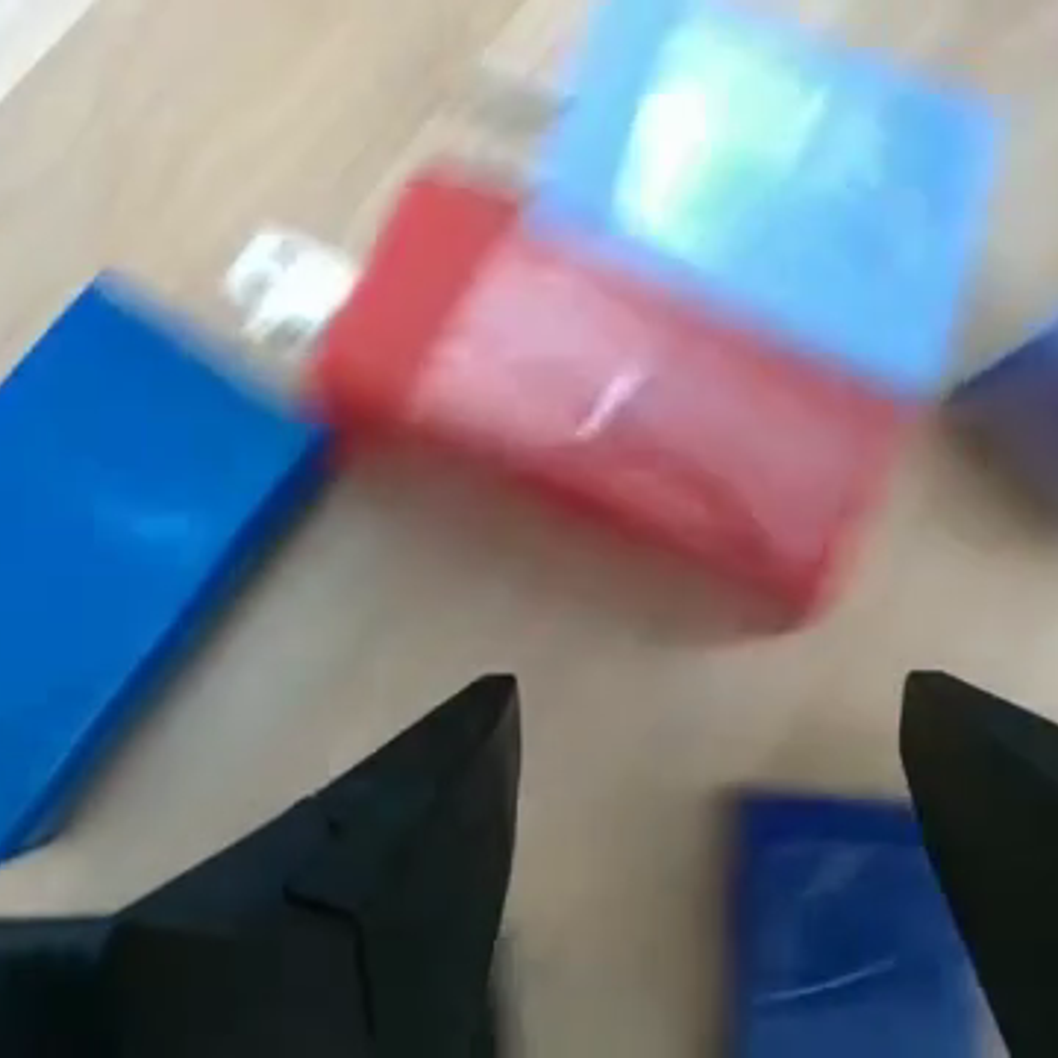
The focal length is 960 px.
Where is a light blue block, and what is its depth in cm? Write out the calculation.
Position in the image: (774, 171)
Opposite edges: (571, 79), (974, 264)
Apparent span = √((974 - 571)² + (264 - 79)²) = 443 px
Physical span ≈ 5.6 cm
Depth = focal length · physical span / apparent span = 960 · 5.6 / 443 = 12.1 cm
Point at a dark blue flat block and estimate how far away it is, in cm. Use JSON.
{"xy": [42, 574], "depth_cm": 10.6}
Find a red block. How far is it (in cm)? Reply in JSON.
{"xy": [609, 433], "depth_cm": 10.9}
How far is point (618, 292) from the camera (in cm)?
11.1
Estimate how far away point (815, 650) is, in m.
0.139
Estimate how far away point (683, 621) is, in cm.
13.6
